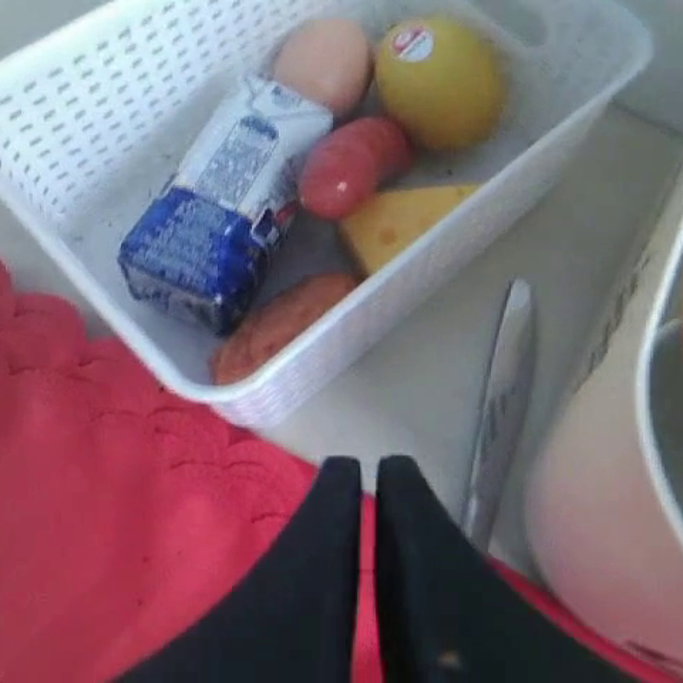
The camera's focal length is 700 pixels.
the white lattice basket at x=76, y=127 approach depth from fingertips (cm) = 18.2
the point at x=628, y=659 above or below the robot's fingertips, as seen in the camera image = below
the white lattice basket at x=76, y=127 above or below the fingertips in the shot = above
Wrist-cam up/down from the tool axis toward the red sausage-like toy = up
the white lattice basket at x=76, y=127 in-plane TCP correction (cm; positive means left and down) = (11.0, -4.4)
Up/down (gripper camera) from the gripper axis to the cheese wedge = up
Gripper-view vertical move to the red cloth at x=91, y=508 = down
